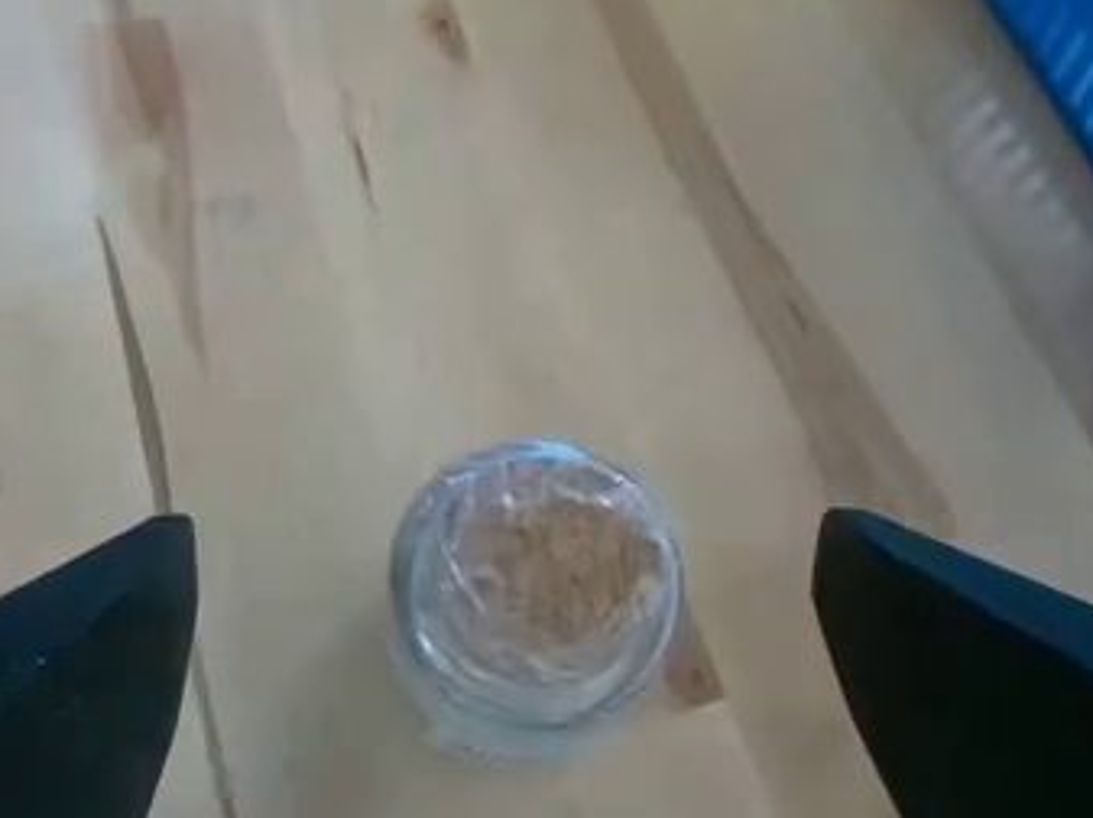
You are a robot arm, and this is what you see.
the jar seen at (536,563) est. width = 36 millimetres
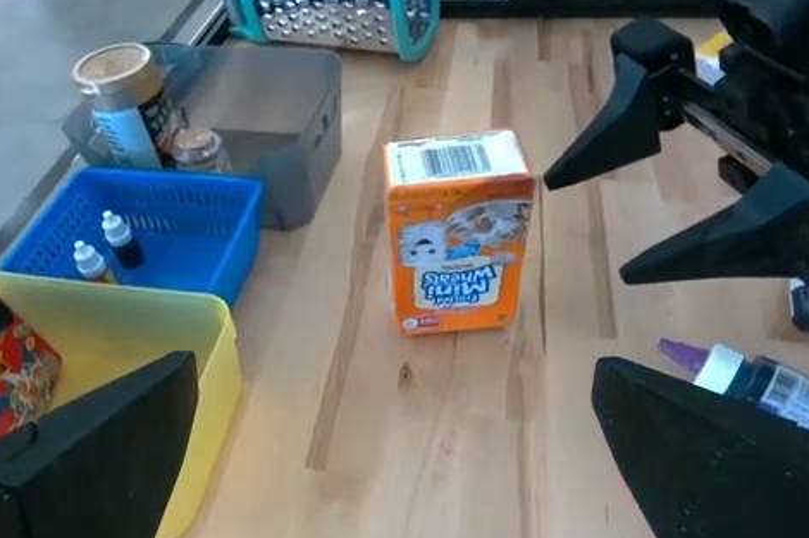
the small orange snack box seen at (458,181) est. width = 70 millimetres
